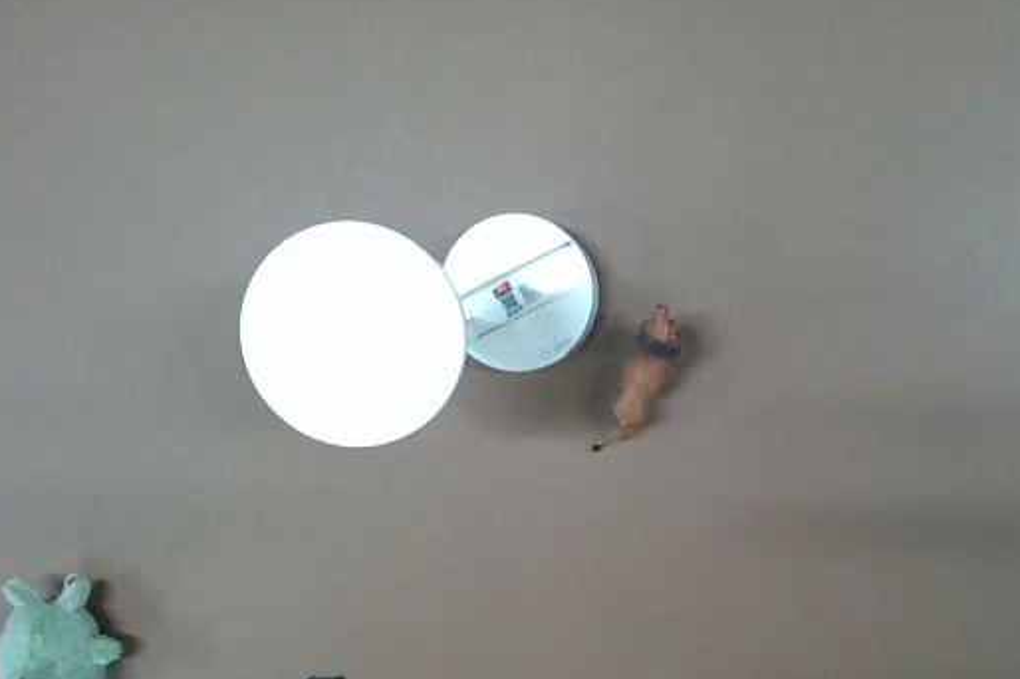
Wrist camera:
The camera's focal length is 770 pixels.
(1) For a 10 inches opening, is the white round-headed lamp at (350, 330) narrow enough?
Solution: Yep
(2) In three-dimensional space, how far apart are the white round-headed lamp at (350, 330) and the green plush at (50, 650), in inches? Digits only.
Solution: 20.1
